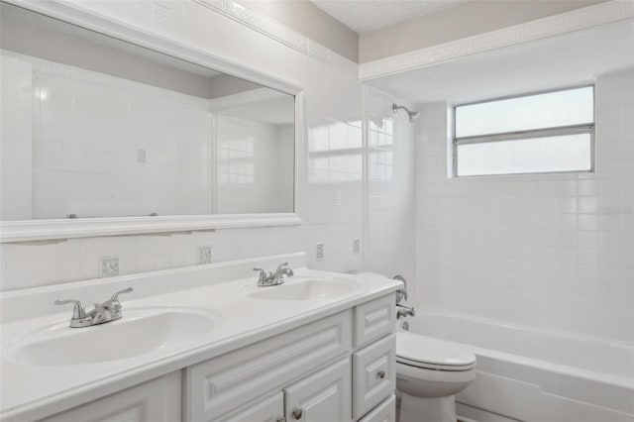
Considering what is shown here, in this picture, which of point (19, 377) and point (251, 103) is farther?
point (251, 103)

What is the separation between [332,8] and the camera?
2.32m

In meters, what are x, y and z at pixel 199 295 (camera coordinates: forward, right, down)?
(1.40, -0.43, 0.31)

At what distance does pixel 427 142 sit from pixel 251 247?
2072 mm

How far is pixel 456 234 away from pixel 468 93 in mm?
1108

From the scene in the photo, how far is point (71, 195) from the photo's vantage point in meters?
1.23

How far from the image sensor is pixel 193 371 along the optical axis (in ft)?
2.89

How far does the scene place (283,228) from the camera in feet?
6.66

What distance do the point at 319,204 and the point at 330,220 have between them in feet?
0.48

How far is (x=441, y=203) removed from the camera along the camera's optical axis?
3244mm

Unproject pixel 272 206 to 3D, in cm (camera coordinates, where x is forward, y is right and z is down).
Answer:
(197, -22, -2)

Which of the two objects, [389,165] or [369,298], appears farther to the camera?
[389,165]

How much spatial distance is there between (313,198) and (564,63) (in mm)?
1721

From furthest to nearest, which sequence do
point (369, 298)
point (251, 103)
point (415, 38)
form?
point (415, 38)
point (251, 103)
point (369, 298)

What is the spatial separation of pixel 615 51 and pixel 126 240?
2632mm

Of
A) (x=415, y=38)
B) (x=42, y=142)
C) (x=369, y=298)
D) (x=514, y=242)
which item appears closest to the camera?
(x=42, y=142)

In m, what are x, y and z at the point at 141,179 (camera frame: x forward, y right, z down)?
(1.42, -0.65, -0.11)

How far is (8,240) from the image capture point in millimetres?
1089

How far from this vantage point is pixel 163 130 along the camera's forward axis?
4.92 ft

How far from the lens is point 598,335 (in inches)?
101

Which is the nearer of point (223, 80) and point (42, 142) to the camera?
point (42, 142)

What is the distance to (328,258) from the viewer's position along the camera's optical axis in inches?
92.1

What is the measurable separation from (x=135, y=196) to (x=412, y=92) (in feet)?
7.33
